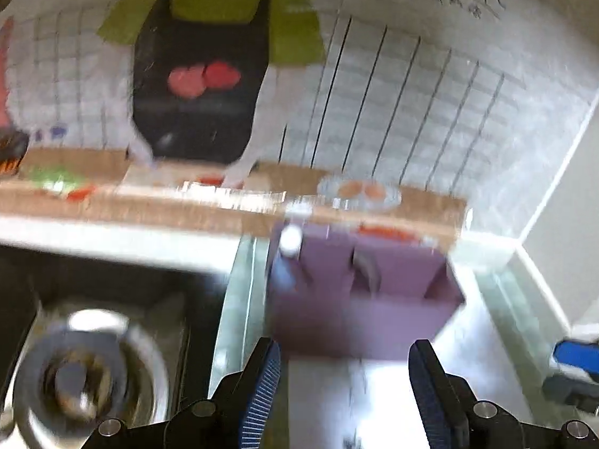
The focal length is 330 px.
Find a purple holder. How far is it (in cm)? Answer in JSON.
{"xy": [360, 297], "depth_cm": 27.5}
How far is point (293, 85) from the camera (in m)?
0.330
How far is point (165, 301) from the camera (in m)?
0.328
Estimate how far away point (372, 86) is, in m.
0.340
